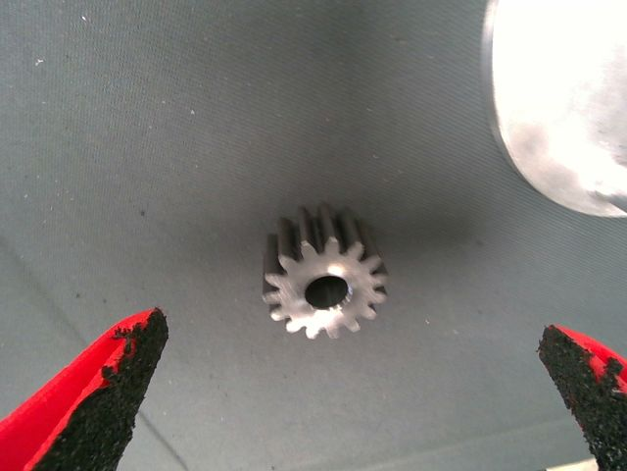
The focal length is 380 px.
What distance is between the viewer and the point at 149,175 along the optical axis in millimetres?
124

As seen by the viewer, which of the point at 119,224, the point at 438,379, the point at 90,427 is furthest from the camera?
the point at 438,379

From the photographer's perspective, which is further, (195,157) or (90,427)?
(195,157)

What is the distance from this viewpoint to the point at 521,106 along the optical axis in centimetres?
11.8

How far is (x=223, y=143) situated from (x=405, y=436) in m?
0.193

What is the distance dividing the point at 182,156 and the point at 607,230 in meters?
0.170

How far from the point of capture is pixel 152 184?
0.411ft

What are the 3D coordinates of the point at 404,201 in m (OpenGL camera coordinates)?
(0.031, 0.014, -0.140)

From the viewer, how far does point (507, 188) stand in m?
0.142

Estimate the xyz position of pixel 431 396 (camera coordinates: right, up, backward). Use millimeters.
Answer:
(60, -85, -204)

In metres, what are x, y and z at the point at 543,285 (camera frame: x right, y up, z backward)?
(0.100, -0.020, -0.169)

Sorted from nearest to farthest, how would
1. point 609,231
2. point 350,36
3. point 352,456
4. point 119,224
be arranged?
point 350,36 → point 119,224 → point 609,231 → point 352,456

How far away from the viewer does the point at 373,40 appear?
0.363ft

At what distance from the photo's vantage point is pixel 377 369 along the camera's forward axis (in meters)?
0.187

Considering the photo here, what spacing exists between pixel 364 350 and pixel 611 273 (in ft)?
0.385

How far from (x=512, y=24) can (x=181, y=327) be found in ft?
0.517

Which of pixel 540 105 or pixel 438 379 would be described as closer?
pixel 540 105

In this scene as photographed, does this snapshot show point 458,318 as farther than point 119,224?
Yes

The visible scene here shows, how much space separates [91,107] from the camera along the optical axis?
0.364ft

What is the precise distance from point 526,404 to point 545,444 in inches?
2.07

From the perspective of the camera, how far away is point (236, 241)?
0.140 metres

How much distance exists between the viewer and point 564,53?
0.111 m

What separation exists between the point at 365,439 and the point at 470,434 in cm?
6.5
